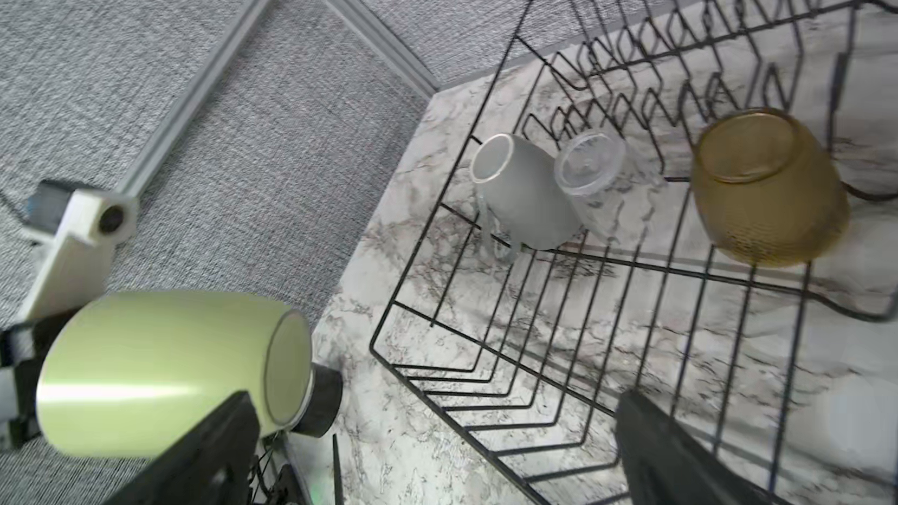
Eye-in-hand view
Which one, the dish rack @ (518, 345) or the pale yellow-green mug @ (150, 357), is closer to the gripper's fingertips?
the pale yellow-green mug
In the picture, would the amber tumbler @ (771, 201) be moved right or left to get to the pale yellow-green mug @ (150, 357)?
left
Looking at the picture, is the dish rack @ (518, 345) down or up from the amber tumbler @ (771, 201)? Just say which.
down
Taking the dish rack @ (518, 345) as the reference, is the amber tumbler @ (771, 201) closer or farther from the camera's point of view?
closer
